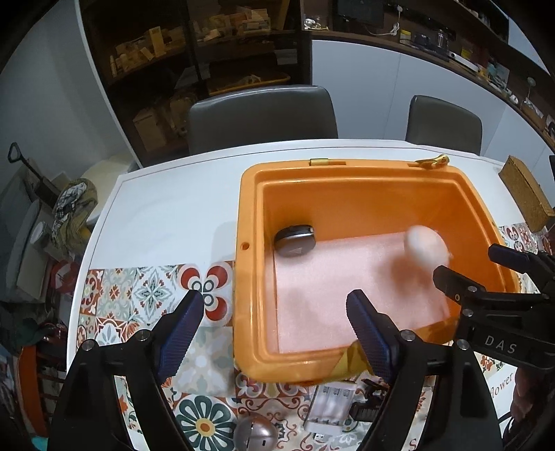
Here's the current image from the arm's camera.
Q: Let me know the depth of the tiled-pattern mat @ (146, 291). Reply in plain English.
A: 29.9 centimetres.
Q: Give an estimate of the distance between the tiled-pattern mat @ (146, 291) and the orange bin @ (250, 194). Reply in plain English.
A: Somewhere around 25.4 centimetres.
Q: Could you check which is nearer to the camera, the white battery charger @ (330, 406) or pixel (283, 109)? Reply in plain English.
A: the white battery charger @ (330, 406)
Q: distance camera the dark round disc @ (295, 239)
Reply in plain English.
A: I'd say 26.9 centimetres.
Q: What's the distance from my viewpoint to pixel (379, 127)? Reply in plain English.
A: Around 83.4 centimetres.
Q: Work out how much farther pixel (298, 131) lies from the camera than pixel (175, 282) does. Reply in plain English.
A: It's 18.9 centimetres farther away.
